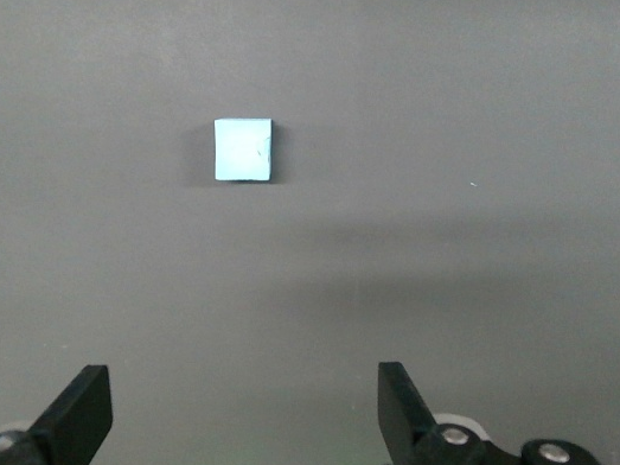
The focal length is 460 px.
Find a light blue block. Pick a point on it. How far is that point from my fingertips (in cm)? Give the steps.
Where the fingertips would meet: at (246, 393), depth: about 16.4 cm
Light blue block: at (243, 138), depth: about 47.4 cm
Ahead = object depth - fingertip depth = 47.4 - 16.4 = 31.0 cm
Right of the fingertips: about -2.2 cm
Down from the fingertips: about -14.6 cm
Distance = sqrt(ahead^2 + right^2 + down^2) = sqrt(31.0^2 + (-2.2)^2 + (-14.6)^2) = 34.3 cm
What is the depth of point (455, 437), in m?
0.104
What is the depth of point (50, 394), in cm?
60.7
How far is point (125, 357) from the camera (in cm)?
59.3
